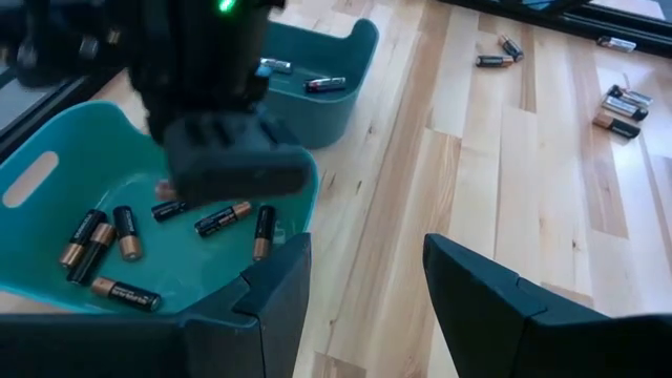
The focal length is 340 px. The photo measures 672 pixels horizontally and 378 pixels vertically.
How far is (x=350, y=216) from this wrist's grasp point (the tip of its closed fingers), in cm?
21.1

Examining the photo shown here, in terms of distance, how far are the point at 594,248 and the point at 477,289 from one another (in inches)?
13.23

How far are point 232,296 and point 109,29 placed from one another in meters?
0.130

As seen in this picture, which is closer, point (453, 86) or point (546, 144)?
point (546, 144)

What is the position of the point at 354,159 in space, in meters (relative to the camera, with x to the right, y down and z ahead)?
(0.016, -0.036, 0.358)

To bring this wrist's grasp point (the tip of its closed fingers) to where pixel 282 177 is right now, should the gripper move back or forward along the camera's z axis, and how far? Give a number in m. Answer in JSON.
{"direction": "forward", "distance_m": 0.032}

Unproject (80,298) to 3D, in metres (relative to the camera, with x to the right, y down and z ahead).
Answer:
(-0.193, 0.079, 0.251)

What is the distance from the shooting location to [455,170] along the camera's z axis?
1.191 ft

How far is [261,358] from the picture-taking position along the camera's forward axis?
0.061 m

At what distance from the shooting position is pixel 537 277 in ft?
0.998

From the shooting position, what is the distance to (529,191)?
0.357m

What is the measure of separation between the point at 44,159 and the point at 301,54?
0.902ft

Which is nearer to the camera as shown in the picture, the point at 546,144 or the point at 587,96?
the point at 546,144

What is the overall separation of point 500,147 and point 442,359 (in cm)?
24.5

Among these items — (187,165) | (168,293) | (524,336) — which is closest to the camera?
(524,336)

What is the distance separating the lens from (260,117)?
15.6 centimetres

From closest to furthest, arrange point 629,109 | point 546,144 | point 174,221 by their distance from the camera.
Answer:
1. point 174,221
2. point 546,144
3. point 629,109

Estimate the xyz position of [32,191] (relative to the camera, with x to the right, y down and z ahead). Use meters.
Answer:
(-0.230, -0.001, 0.252)

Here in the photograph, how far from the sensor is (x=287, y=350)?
0.078m

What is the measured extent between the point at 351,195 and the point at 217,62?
19.8cm

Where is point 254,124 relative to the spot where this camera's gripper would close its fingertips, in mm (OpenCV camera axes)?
(-47, -49, 40)

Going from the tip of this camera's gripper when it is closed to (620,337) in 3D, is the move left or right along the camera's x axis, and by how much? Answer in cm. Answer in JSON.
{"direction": "right", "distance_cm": 2.4}

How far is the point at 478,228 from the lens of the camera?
0.326 m

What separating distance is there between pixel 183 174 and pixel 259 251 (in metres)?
0.167

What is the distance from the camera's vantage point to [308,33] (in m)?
0.389

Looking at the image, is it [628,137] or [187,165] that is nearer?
[187,165]

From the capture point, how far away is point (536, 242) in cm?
32.4
